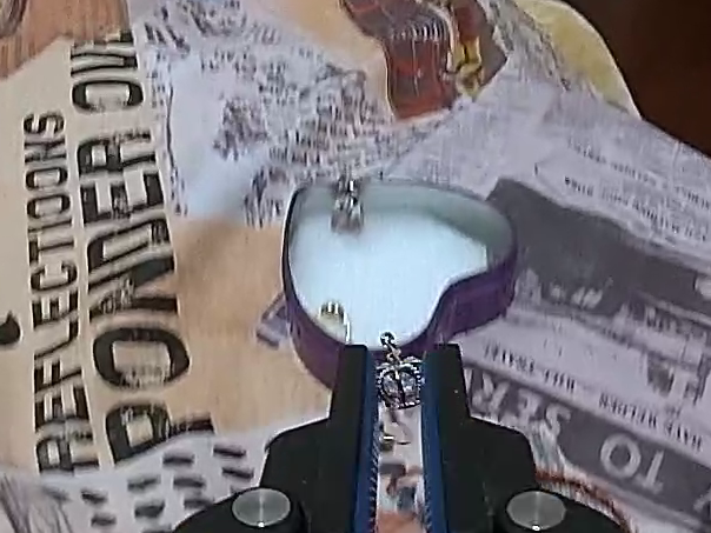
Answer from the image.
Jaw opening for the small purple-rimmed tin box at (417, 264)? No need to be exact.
4 inches.
